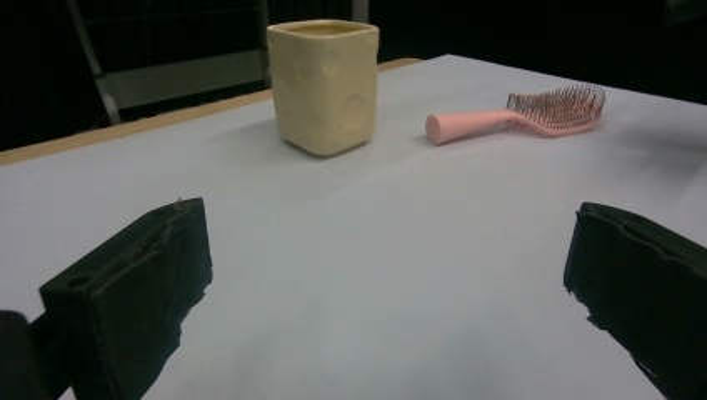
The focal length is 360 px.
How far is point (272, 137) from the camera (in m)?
0.390
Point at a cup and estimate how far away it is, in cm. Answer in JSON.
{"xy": [322, 50], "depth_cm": 29.0}
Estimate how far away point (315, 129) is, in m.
0.329
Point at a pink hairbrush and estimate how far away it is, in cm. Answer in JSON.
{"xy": [561, 112], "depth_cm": 41.2}
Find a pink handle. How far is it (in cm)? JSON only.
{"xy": [447, 127], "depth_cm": 36.6}
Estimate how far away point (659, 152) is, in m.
0.368
